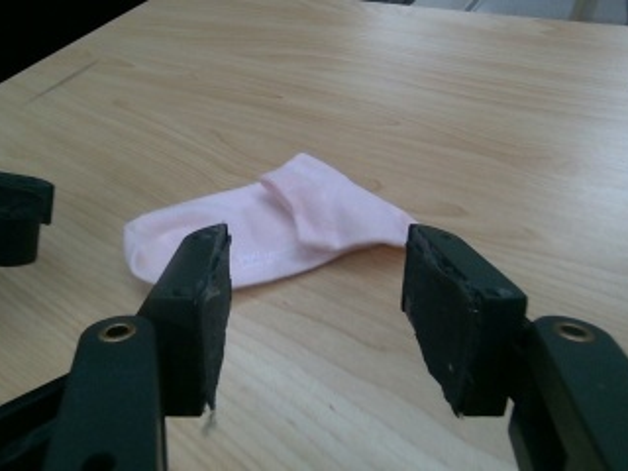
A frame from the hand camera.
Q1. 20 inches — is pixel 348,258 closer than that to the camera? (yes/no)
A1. yes

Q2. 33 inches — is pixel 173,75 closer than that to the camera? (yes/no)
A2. yes

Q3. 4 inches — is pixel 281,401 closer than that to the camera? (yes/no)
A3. no

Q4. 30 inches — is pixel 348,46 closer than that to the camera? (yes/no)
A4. yes

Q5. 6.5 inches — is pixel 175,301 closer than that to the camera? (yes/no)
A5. yes

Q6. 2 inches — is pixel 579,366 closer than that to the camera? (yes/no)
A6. no

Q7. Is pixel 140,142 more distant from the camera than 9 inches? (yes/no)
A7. yes

